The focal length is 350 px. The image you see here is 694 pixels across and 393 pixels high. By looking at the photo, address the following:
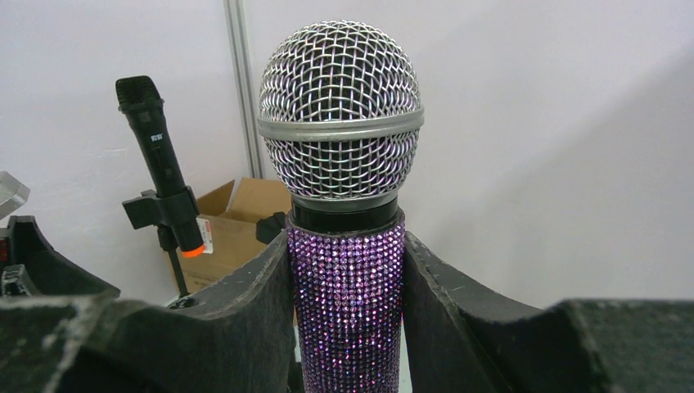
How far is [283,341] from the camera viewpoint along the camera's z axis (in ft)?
0.354

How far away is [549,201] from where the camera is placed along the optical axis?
2.005 ft

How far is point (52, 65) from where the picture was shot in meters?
0.565

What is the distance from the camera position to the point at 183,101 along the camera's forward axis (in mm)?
766

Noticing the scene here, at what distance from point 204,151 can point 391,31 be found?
50.2cm

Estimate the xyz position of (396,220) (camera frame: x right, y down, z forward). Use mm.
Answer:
(15, 7, 111)

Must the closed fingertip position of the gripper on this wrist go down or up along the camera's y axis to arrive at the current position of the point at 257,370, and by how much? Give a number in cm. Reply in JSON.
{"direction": "down", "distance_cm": 2.2}

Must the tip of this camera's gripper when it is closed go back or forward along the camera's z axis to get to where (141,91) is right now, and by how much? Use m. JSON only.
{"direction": "forward", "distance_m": 0.256}

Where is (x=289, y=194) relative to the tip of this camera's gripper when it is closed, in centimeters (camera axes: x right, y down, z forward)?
(-14.9, -2.6, 72.3)

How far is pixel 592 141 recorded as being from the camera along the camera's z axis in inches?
21.48

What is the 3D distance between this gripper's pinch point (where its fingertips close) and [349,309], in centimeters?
4.4

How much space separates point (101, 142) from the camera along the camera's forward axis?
0.647 metres

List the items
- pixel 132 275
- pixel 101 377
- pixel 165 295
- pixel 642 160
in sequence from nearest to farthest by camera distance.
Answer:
1. pixel 101 377
2. pixel 642 160
3. pixel 132 275
4. pixel 165 295

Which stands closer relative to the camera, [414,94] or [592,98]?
[414,94]

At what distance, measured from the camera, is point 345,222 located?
102 mm

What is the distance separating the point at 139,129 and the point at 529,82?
569 millimetres

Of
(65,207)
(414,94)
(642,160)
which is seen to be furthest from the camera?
(65,207)

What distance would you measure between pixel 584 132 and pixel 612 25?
15.0cm

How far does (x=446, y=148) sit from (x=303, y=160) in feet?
2.039

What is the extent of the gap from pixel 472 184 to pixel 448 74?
0.689 ft

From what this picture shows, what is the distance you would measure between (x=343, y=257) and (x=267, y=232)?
32.4cm

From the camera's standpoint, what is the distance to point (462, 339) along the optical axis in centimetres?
6.4

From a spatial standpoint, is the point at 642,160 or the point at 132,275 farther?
the point at 132,275

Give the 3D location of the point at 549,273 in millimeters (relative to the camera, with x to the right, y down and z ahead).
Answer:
(376, 141, 658)

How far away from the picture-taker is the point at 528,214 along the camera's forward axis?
63.8cm

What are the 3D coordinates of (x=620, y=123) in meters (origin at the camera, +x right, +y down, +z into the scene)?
(0.404, -0.111, 0.519)

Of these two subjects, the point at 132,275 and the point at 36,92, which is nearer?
the point at 36,92
